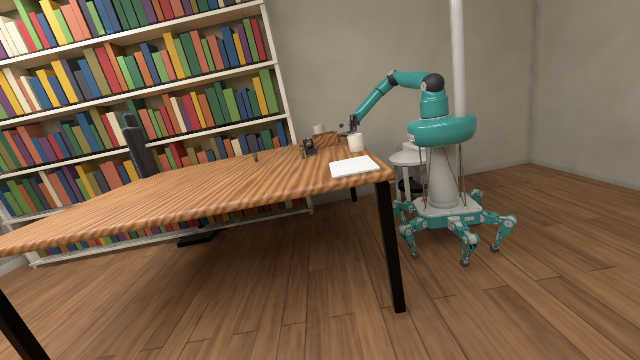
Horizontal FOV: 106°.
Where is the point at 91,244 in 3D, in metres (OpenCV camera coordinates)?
(-2.441, 0.689, 2.606)

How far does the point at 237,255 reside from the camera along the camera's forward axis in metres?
2.04

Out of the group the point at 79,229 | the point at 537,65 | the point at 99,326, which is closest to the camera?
the point at 79,229

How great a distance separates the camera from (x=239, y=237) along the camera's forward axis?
7.740ft

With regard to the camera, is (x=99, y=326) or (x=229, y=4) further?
(x=229, y=4)

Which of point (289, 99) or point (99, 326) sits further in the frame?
point (289, 99)

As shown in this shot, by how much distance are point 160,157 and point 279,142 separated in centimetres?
115.4

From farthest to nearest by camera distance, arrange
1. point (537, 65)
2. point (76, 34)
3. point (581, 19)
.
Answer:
point (537, 65), point (76, 34), point (581, 19)

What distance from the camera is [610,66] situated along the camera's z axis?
1.77m

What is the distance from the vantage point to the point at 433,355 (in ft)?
3.22

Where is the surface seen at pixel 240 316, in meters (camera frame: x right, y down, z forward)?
(-0.454, 0.779, 1.392)

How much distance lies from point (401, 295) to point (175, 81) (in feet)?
8.18

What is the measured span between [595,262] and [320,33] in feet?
8.13

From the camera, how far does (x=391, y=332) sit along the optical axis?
111.2cm

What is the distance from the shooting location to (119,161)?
2.42m

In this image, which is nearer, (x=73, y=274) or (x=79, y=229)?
(x=79, y=229)

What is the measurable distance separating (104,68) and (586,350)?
11.393ft

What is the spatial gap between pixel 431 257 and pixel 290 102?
72.20 inches

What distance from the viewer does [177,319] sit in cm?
147.4

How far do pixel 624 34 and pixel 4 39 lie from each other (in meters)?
4.72

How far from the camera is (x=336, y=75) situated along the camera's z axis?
7.742 ft

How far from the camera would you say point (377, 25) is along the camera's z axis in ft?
7.36

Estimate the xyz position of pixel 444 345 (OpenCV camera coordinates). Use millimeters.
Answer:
(516, 685, 1010)
